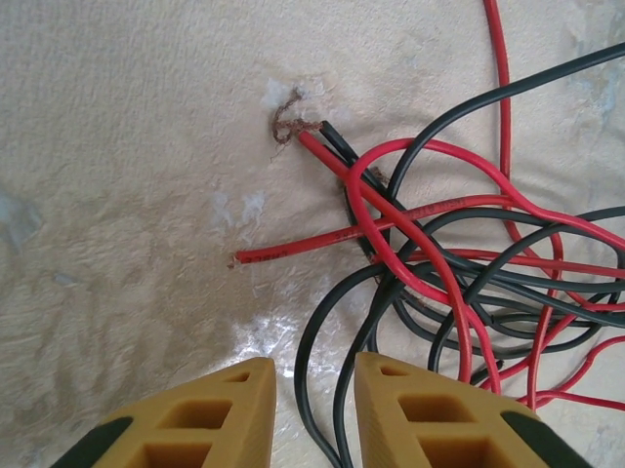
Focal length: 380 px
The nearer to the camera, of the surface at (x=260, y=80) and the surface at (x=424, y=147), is the surface at (x=260, y=80).
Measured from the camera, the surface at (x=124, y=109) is 8 cm away.
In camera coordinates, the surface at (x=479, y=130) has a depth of 13 cm.
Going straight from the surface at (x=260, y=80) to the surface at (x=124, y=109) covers 3 cm.
